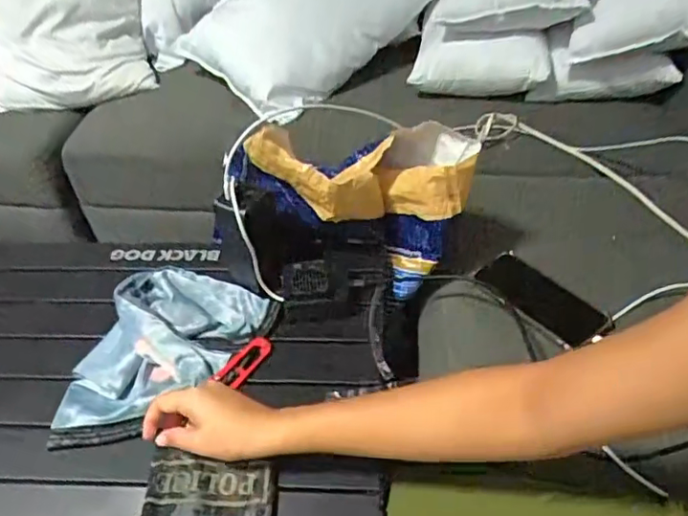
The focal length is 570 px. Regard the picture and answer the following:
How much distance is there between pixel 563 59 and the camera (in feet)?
3.427

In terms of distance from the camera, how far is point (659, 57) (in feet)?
3.283

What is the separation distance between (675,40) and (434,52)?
0.405 metres

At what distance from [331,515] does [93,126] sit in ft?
2.990

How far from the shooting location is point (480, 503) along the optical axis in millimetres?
496

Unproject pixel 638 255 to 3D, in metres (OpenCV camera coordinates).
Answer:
(0.406, -0.004, 0.786)

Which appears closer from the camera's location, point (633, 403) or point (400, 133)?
point (633, 403)

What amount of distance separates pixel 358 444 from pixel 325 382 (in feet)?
0.475

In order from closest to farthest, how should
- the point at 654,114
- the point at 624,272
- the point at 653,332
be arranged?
the point at 653,332 < the point at 624,272 < the point at 654,114

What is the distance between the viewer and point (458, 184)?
0.667 meters

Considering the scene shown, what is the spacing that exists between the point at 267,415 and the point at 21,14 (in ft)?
3.460

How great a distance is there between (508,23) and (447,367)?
0.615 metres

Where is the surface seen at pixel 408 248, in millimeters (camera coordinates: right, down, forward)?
(83, -12, 740)

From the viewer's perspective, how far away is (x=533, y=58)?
1.061m

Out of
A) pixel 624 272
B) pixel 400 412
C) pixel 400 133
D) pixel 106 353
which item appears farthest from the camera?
pixel 624 272

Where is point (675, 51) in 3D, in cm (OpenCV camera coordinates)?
(57.2, -35.7, 99.2)

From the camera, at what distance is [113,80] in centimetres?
116.6

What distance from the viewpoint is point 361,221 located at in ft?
2.403

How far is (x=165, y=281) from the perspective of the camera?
0.694 m

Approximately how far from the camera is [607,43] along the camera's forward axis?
992 mm

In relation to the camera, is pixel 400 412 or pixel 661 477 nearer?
pixel 400 412

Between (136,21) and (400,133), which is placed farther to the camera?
(136,21)

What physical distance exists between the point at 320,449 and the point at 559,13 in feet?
2.791
